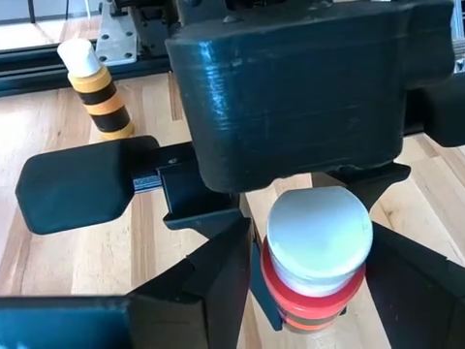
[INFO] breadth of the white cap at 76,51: 2.6 cm
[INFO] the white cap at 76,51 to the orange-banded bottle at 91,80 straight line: 2.6 cm
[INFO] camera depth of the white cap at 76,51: 26.1 cm
